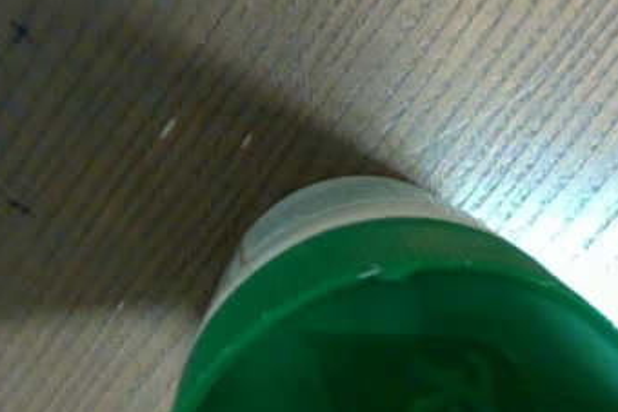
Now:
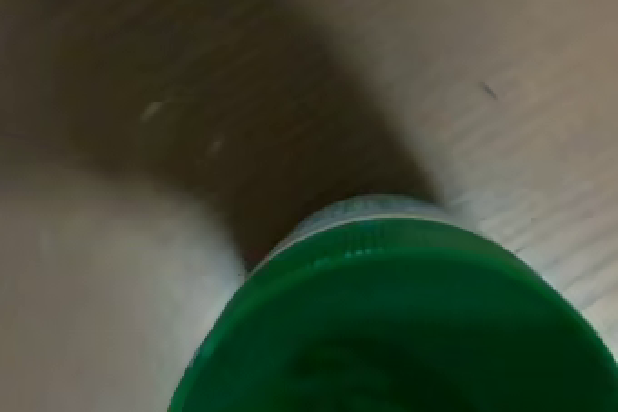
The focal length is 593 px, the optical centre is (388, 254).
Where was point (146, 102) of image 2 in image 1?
[159, 122]
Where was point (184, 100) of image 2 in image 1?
[197, 103]
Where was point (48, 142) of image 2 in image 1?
[81, 205]
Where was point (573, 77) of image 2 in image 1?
out of view
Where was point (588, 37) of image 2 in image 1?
out of view
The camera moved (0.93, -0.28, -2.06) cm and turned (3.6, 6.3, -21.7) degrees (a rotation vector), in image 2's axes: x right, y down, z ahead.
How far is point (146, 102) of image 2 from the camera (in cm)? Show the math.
Match in image 1: (159, 122)
Lens distortion: small
Without the rotation = (159, 122) rotated by (-3.6, -6.3, 21.7) degrees = (148, 65)
Disparity in y = 65 − 102 = -37 px
Pixels from centre = 65 − 254 = -189 px
Depth = (focal length × move down − pixels from centre × move ahead) ÷ disparity = (593 × (-0.28) − (-189) × (-2.06)) ÷ (-37) = (-166.04 − 389.34) ÷ (-37) = -555.38 ÷ (-37) = 15.0 cm
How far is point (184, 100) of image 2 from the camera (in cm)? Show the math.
Match in image 1: (197, 103)
Lens distortion: small
Without the rotation = (197, 103) rotated by (-3.6, -6.3, 21.7) degrees = (193, 64)
Disparity in y = 64 − 100 = -36 px
Pixels from centre = 64 − 254 = -190 px
Depth = (focal length × move down − pixels from centre × move ahead) ÷ disparity = (593 × (-0.28) − (-190) × (-2.06)) ÷ (-36) = (-166.04 − 391.4) ÷ (-36) = -557.44 ÷ (-36) = 15.5 cm
